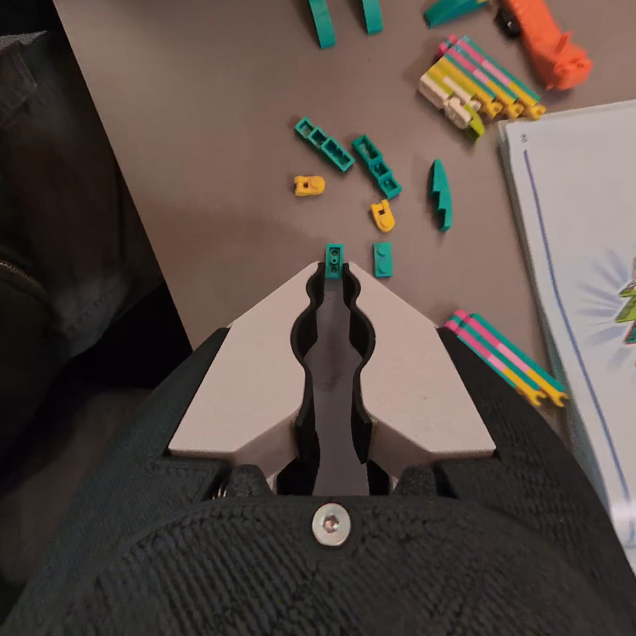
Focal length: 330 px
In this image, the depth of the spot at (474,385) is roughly 3.0 inches.
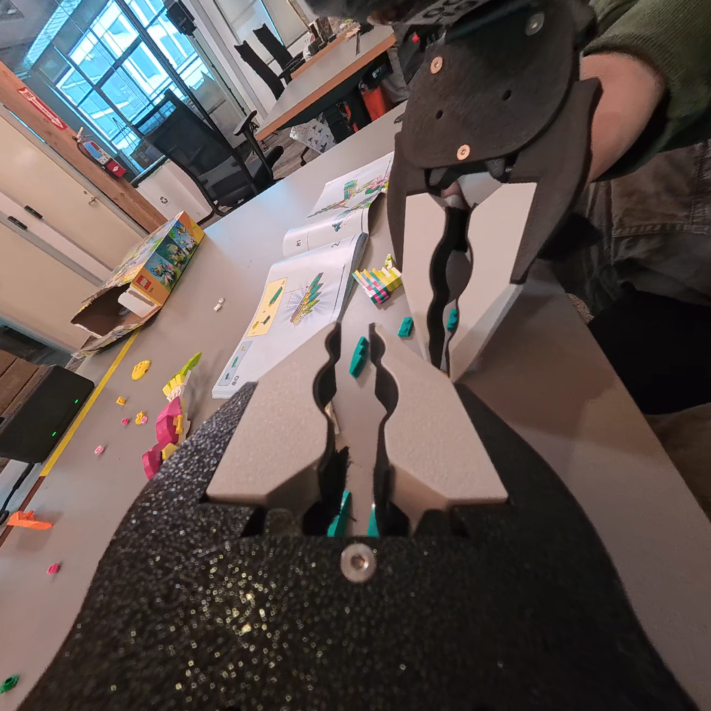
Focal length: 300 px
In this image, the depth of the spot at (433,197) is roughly 6.1 inches.
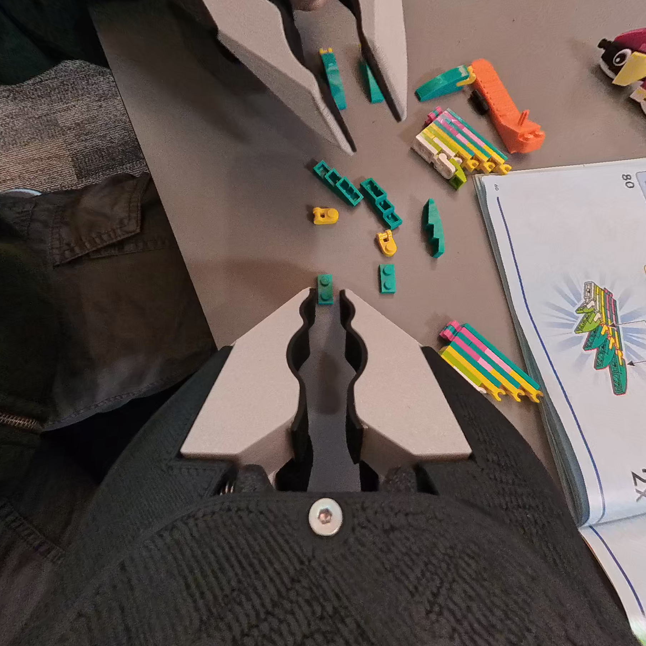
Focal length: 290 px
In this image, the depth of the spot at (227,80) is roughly 7.0 inches.
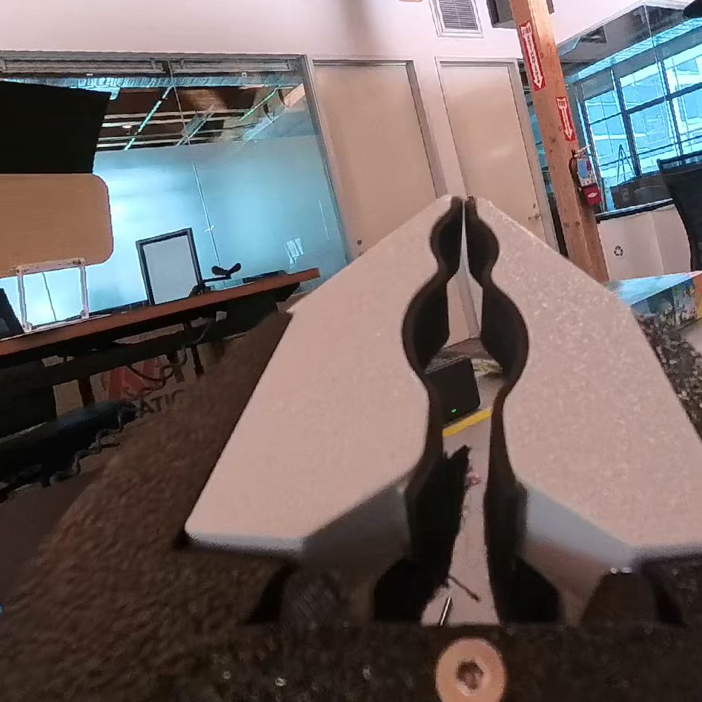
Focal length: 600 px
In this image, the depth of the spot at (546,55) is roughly 140.6 inches.
